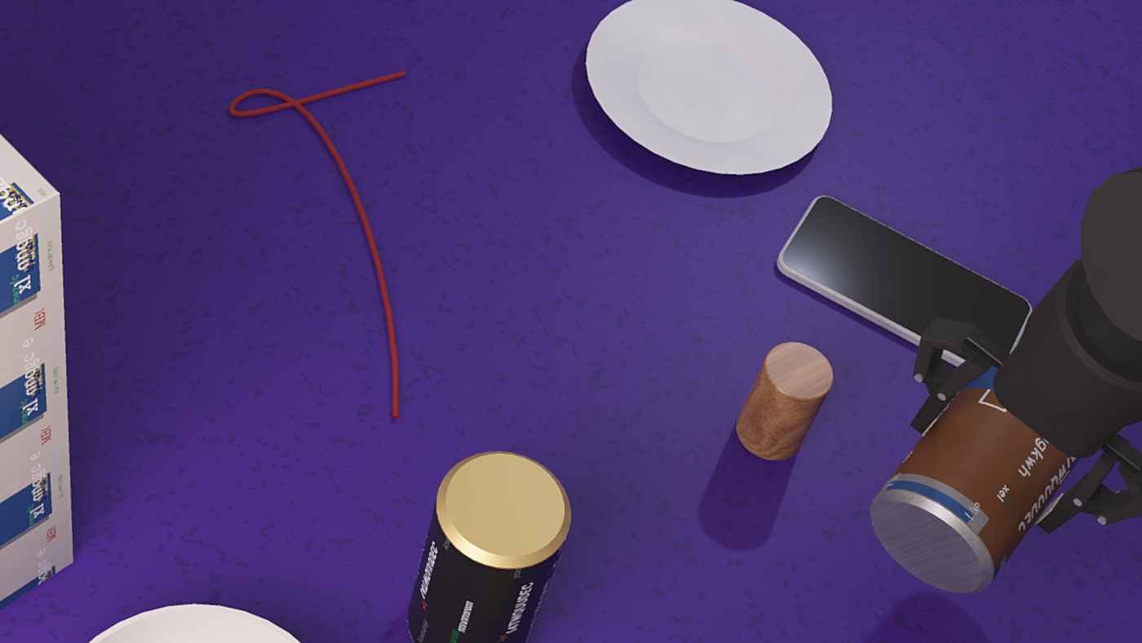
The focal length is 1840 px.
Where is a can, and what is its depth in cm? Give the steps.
Location: (967, 492)
Edges: (918, 443), (1029, 530)
Size in pixels = sqrt((1029 - 918)^2 + (530 - 443)^2) = 141 px
Actual size: about 7.2 cm
Distance = focal length * actual size / size in pixels = 1840 * 7.2 / 141 = 94.0 cm
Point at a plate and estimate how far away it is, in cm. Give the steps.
Location: (709, 84)
Edges: (591, 87), (829, 87)
Size in pixels = 829 - 591 = 238 px
Actual size: about 17.0 cm
Distance = focal length * actual size / size in pixels = 1840 * 17.0 / 238 = 131.4 cm
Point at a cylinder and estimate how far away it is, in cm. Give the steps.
Location: (784, 401)
Edges: (757, 454), (810, 347)
Size in pixels = sqrt((810 - 757)^2 + (454 - 347)^2) = 119 px
Actual size: about 7.3 cm
Distance = focal length * actual size / size in pixels = 1840 * 7.3 / 119 = 112.9 cm
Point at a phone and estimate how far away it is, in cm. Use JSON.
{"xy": [895, 277], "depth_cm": 118.2}
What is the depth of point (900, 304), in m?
1.17
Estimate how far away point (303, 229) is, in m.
1.12
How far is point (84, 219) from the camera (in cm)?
109.5
